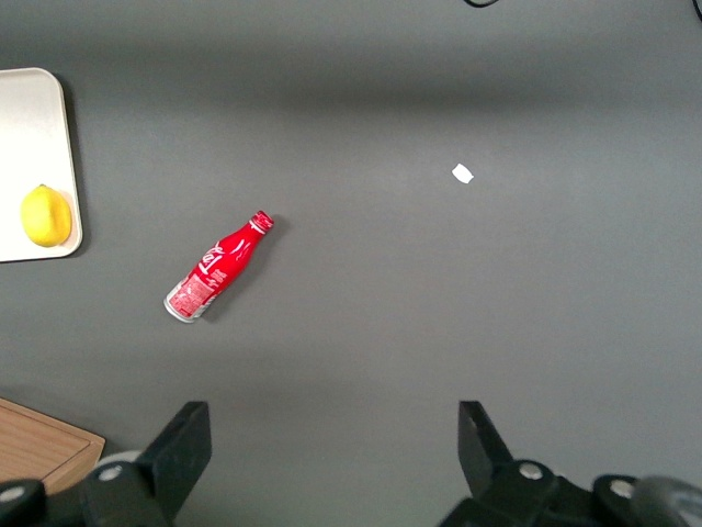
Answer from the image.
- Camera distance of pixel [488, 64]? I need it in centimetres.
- The camera is 56.6 centimetres from pixel [488, 64].
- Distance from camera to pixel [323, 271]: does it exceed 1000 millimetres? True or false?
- False
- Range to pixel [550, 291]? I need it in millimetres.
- Approximately 600 millimetres.
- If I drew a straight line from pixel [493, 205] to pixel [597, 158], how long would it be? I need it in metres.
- Roughly 0.149 metres in a straight line.
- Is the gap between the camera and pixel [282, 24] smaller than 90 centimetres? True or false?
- True
